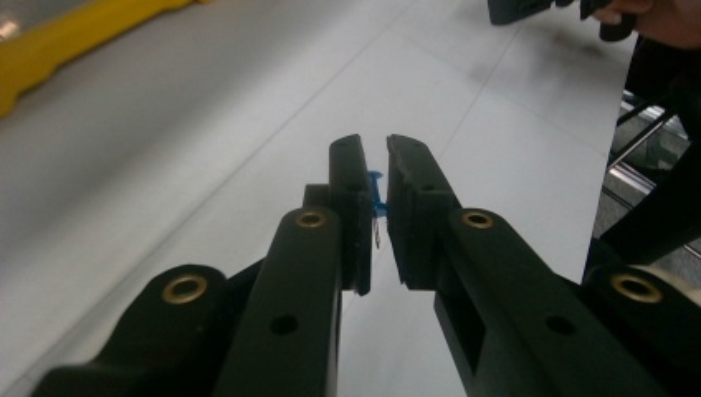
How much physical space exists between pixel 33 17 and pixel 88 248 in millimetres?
136

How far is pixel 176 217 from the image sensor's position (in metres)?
0.182

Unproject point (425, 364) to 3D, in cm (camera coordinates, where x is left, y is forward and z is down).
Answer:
(-3.6, 17.2, 8.0)

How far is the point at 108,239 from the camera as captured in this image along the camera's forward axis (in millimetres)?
170

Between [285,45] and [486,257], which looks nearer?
[486,257]

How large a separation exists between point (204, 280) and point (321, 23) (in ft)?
0.863

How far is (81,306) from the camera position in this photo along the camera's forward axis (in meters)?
0.154

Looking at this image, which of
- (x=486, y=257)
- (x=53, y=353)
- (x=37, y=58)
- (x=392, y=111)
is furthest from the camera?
(x=392, y=111)

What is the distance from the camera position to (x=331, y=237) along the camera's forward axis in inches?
2.92

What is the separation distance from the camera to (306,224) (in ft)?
0.259

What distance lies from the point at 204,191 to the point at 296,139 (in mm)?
63

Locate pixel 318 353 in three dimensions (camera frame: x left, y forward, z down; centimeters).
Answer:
(0.4, 4.9, 2.1)

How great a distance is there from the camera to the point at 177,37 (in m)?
0.242

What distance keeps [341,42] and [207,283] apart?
250 mm

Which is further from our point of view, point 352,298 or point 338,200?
point 352,298

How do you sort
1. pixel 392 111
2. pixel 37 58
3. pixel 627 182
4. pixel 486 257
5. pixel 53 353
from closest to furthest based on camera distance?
1. pixel 486 257
2. pixel 53 353
3. pixel 37 58
4. pixel 392 111
5. pixel 627 182

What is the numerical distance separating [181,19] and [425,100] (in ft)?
0.601

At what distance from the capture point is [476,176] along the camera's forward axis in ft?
0.783

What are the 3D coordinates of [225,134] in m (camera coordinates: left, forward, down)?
(0.074, 0.212, -0.038)

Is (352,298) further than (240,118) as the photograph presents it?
No

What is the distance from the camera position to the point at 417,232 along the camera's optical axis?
0.088 meters

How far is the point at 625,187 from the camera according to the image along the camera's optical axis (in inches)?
47.31

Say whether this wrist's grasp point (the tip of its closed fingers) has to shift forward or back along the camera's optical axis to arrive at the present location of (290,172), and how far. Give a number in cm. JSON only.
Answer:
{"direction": "forward", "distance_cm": 10.1}

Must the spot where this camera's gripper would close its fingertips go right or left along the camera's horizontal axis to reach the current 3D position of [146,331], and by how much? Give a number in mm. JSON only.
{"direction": "left", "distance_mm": 36}

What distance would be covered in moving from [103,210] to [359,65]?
0.621ft

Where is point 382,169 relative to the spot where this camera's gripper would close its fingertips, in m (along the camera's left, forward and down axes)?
(-0.015, 0.116, -0.014)

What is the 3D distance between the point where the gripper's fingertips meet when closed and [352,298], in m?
0.091
